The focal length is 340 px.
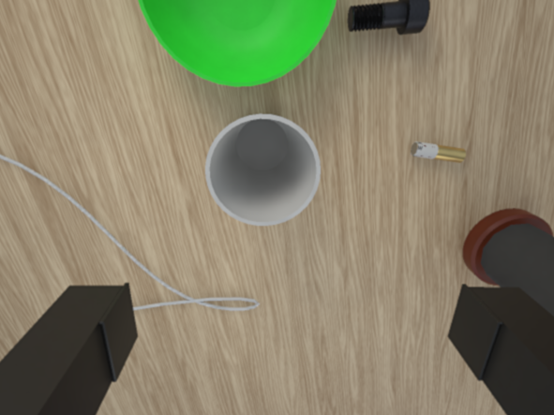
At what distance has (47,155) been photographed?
32.9 centimetres

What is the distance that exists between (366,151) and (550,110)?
0.595 feet

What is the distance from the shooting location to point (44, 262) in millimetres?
373

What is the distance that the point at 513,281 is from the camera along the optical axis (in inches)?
12.80

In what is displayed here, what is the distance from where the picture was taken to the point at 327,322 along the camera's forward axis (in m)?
0.422

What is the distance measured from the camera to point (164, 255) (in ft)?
1.234

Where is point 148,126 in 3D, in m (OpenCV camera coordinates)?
(-0.123, -0.077, 0.324)

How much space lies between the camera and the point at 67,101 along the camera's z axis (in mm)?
313

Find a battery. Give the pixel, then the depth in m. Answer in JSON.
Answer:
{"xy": [438, 152], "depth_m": 0.333}

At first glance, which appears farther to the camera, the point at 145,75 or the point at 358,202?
the point at 358,202

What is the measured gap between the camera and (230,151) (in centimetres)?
30.3

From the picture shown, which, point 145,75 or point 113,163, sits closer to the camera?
point 145,75

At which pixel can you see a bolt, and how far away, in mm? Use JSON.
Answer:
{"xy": [393, 14], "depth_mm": 278}

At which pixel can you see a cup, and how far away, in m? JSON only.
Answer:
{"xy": [262, 170], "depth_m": 0.341}

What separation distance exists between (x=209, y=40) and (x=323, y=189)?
177 mm

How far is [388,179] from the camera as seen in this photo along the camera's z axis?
0.356 meters

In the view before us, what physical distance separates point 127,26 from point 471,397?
62.1 centimetres

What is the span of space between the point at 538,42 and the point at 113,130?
40.2 centimetres

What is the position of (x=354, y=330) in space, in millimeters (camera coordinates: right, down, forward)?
(99, 156, 428)
